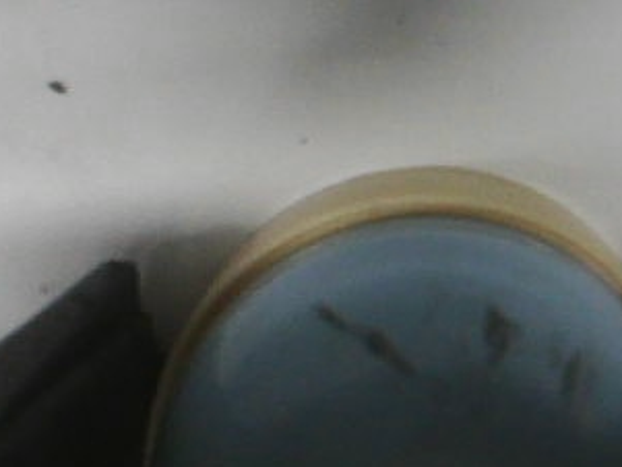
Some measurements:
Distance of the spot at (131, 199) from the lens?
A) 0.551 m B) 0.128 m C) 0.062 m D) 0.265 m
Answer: B
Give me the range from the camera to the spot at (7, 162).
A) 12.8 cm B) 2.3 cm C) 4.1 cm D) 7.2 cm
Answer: A
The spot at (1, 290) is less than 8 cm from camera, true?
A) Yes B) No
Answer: B
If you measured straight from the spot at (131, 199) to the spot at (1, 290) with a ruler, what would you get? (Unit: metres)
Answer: 0.019 m
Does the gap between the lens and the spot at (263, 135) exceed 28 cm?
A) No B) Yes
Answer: A
